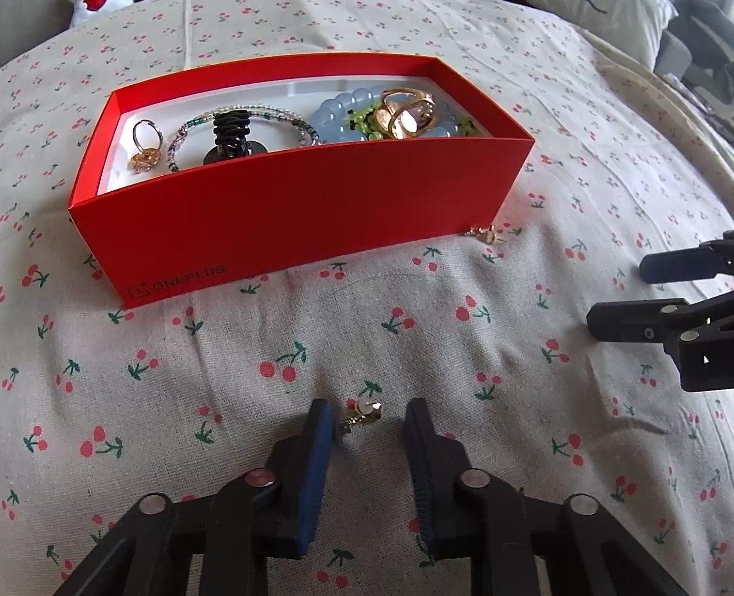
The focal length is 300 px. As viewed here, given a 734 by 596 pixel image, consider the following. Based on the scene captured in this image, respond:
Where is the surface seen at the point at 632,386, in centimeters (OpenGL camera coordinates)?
(12.1, -3.9, -12.5)

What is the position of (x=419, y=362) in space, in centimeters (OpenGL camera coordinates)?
(1.9, -2.4, -12.9)

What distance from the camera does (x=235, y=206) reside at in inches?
4.21

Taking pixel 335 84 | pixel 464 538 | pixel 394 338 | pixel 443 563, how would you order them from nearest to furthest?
pixel 464 538 → pixel 443 563 → pixel 394 338 → pixel 335 84

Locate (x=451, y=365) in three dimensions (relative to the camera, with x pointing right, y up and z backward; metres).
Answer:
(0.032, -0.025, -0.130)

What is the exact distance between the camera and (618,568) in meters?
0.04

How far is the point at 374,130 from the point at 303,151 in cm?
5.7

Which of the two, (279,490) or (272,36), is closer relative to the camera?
(279,490)

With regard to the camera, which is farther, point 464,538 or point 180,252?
point 180,252

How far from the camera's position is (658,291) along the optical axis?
0.17 metres

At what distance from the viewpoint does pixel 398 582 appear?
0.08m

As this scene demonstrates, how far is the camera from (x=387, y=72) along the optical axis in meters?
0.17

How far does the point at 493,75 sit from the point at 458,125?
0.21m

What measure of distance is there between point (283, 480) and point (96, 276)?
12.5cm

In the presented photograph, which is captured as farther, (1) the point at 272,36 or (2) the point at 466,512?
(1) the point at 272,36

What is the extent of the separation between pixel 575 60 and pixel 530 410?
0.52 m

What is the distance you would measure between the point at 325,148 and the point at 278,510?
100 mm

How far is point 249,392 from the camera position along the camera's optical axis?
0.370 feet

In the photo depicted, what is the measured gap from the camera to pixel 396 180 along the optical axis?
0.12 meters

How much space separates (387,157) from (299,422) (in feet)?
0.31

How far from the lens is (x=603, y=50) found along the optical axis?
0.37m

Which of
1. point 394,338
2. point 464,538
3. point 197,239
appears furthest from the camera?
point 394,338

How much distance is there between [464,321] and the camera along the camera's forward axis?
0.461 feet
